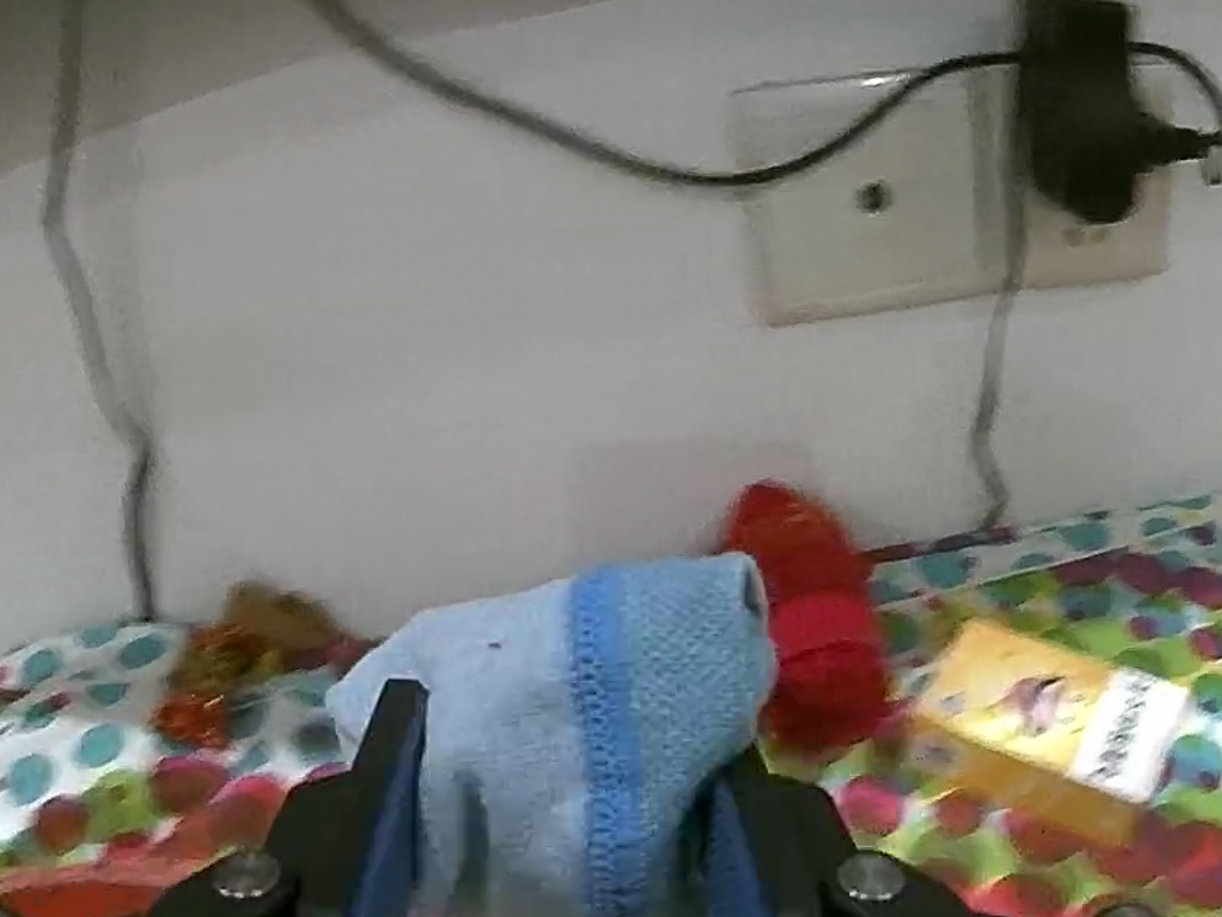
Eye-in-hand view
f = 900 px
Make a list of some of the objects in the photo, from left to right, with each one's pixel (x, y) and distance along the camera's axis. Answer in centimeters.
1. red cloth bundle: [829, 695], 27.9 cm
2. white wall outlet: [912, 214], 28.9 cm
3. yellow box: [1077, 741], 23.3 cm

